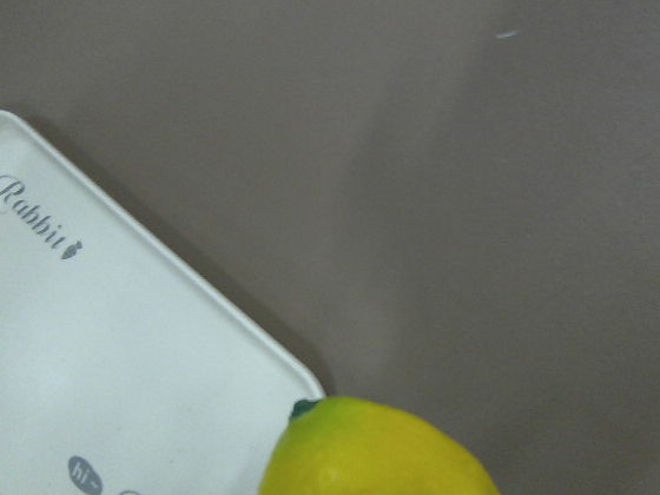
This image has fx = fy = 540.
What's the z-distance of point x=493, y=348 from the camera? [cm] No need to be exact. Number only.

25

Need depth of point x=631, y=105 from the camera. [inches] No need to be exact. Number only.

9

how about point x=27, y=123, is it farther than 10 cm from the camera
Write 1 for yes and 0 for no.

1

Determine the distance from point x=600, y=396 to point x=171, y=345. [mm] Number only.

219

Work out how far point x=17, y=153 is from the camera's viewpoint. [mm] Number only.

357

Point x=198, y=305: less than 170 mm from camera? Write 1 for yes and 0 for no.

0

